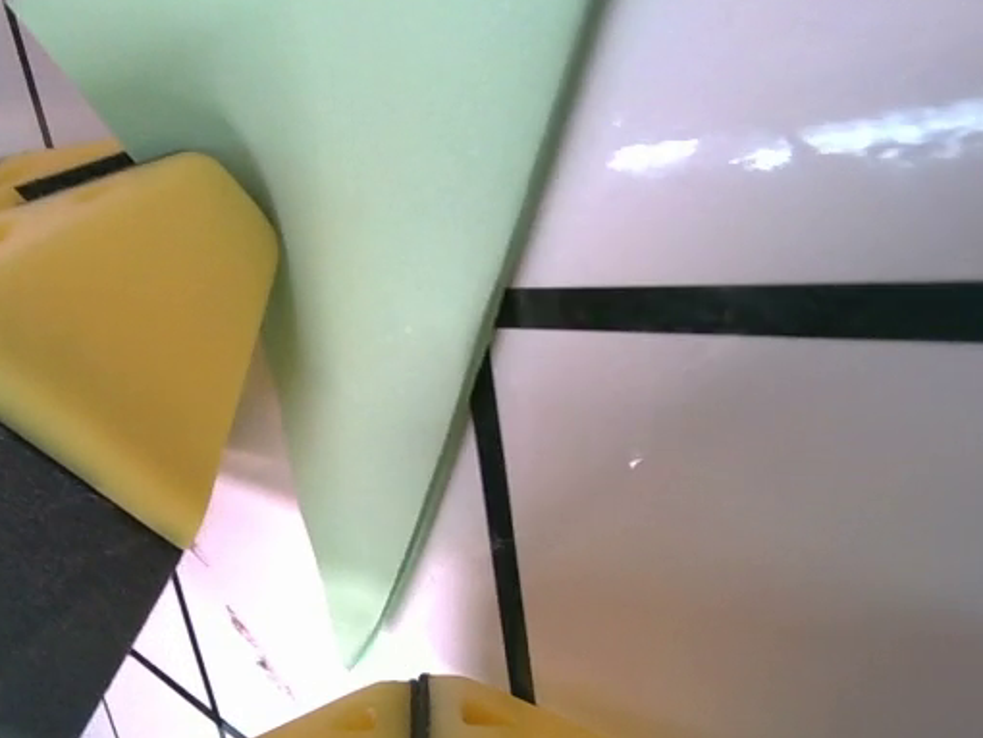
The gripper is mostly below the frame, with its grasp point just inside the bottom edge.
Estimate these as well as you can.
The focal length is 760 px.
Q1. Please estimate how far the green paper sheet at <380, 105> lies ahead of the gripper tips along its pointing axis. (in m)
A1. 0.015

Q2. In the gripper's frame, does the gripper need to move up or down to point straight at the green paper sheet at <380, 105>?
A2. up

